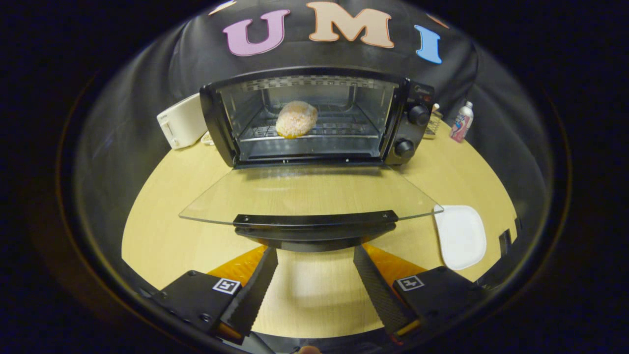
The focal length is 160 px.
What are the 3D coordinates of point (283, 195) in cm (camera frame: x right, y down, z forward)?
(-5.3, 2.1, 24.3)

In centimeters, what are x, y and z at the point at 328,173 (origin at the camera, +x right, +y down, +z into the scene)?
(1.9, -1.9, 28.0)

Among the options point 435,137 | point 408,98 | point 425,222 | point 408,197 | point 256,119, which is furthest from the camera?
point 435,137

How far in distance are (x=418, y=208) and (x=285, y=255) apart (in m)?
0.220

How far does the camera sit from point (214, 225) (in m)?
0.197

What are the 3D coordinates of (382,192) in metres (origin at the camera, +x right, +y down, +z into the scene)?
(0.106, 0.017, 0.251)

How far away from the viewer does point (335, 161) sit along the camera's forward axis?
0.259 m

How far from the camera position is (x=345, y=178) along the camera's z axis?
27.3 cm

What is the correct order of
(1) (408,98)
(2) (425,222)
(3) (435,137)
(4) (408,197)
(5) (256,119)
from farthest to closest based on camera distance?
(3) (435,137)
(5) (256,119)
(4) (408,197)
(2) (425,222)
(1) (408,98)

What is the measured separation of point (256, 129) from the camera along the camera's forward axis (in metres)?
0.287

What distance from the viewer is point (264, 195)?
0.241m

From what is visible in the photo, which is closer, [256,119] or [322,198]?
[322,198]

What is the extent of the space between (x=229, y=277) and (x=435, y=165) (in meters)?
0.436

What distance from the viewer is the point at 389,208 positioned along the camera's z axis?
22.8cm

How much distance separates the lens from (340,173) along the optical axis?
281 millimetres

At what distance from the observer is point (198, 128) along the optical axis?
1.186ft

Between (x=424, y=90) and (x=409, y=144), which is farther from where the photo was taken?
(x=409, y=144)

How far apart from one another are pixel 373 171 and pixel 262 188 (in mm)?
200

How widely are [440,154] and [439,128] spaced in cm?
28.8

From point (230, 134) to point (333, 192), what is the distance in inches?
7.53

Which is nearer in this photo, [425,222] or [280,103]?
[425,222]

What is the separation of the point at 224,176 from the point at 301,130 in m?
0.180

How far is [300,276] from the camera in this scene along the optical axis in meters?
0.157
